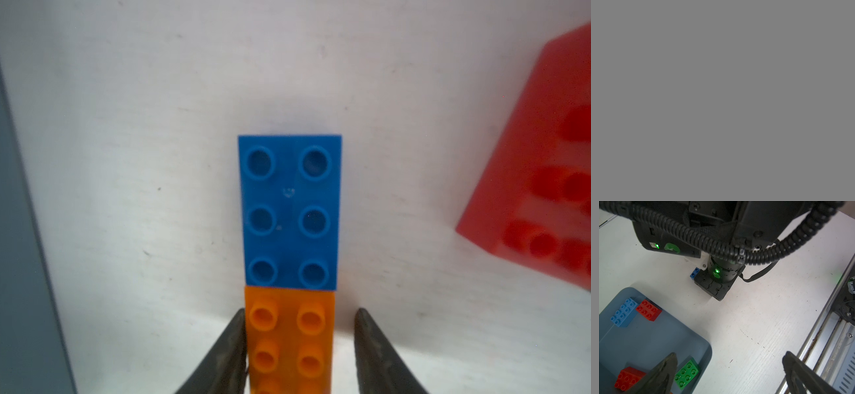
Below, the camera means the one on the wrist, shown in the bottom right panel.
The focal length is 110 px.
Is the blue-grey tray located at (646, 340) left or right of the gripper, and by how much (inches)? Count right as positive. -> -8.5
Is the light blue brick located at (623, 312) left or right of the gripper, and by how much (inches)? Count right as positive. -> -10.7
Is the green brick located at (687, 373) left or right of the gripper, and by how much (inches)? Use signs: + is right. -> -3.8
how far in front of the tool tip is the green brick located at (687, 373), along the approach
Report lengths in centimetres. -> 7.7
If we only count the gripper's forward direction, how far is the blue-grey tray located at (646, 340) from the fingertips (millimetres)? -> 135
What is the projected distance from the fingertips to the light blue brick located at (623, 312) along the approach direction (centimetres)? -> 16.4
